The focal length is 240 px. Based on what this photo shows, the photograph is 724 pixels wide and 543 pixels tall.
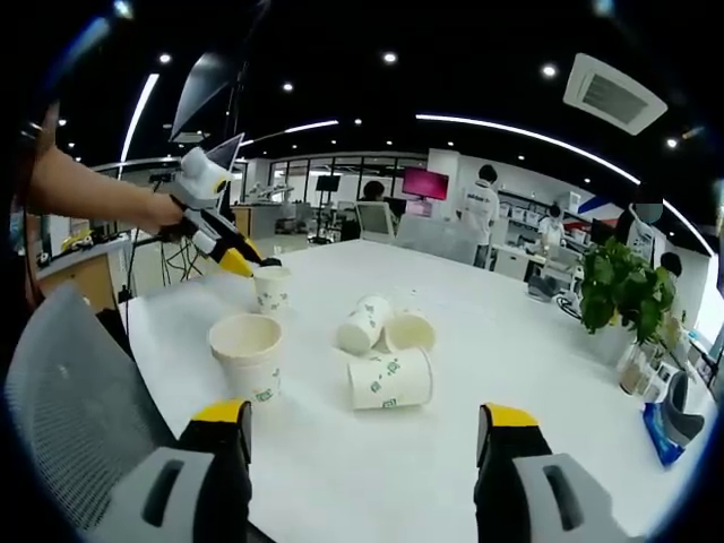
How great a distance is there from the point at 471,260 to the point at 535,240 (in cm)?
403.7

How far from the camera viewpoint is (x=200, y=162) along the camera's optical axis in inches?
9.03

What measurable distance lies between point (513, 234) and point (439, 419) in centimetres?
485.6

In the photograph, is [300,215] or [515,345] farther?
[300,215]

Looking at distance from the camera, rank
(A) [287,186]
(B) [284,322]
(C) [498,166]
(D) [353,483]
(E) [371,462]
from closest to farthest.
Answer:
1. (D) [353,483]
2. (E) [371,462]
3. (B) [284,322]
4. (C) [498,166]
5. (A) [287,186]

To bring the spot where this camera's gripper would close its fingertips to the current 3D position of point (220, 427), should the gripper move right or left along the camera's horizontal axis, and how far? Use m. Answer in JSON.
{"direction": "left", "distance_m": 0.069}

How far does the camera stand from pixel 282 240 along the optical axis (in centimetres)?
452.3

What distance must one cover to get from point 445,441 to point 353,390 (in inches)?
4.66

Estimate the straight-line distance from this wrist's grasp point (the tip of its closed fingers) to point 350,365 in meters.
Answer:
0.12

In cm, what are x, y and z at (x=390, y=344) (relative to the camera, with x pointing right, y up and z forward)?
(4.3, -8.1, 35.5)

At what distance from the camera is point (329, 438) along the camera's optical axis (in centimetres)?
20.8

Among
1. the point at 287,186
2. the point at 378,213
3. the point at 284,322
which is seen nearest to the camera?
the point at 284,322

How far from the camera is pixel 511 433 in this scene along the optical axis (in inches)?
2.69

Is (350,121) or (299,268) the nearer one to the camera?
(299,268)

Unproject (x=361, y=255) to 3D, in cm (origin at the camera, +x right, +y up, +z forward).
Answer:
(-0.5, 14.9, 97.4)

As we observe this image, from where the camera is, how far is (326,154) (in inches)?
193.04

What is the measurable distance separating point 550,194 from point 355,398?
543.5cm

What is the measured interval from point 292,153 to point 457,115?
396.4 centimetres

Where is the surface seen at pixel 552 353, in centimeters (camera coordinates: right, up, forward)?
(41.8, -13.7, 38.9)

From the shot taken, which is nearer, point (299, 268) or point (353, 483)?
point (353, 483)

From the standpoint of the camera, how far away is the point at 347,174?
5.03 m

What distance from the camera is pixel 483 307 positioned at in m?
0.60

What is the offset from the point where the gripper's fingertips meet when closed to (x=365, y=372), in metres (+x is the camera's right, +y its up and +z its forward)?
(-0.008, -0.029, 0.110)

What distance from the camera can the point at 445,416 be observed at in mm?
246

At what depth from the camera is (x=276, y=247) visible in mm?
3946

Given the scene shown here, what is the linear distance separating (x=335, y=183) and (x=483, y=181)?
9.178ft

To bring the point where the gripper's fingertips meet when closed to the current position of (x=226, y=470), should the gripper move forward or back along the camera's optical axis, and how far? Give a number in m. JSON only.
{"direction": "back", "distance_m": 0.076}
